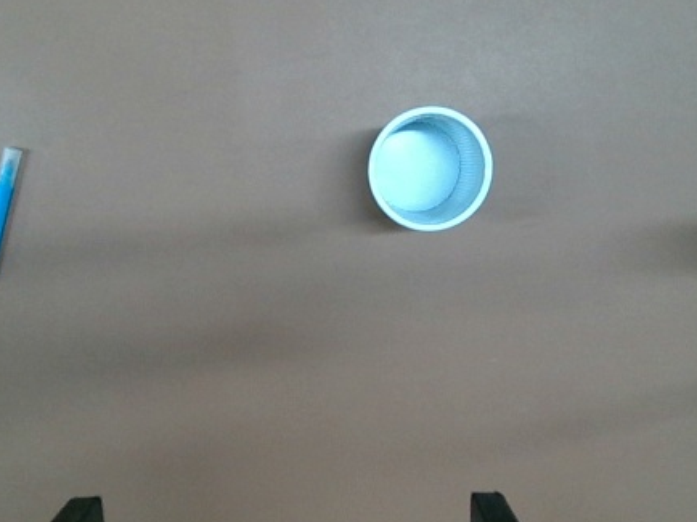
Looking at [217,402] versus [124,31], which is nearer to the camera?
[124,31]

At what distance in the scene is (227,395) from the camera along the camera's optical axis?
0.594 meters

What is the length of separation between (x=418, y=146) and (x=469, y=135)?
0.076 m

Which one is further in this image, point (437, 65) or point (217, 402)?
point (217, 402)

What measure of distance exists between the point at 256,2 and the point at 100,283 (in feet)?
0.946

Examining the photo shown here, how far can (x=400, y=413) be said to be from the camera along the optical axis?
23.53 inches

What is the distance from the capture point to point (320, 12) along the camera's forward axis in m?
0.530

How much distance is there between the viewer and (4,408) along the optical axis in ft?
1.960

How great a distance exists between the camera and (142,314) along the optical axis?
1.899 feet

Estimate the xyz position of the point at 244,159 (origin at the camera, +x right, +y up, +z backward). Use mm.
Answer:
(-92, 90, -553)

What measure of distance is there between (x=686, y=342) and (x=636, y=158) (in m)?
0.180

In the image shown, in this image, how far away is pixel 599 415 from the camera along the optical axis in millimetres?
597

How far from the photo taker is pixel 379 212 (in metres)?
0.561

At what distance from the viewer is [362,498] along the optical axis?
24.22 inches

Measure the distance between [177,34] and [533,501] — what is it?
21.73 inches

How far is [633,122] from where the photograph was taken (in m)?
0.546

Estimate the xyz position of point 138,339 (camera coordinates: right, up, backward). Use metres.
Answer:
(-0.200, -0.075, -0.584)

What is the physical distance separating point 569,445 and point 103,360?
45.8 cm

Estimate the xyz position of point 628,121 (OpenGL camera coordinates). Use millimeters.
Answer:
(242, 121, -546)

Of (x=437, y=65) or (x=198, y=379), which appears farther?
(x=198, y=379)

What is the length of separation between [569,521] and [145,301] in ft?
1.541
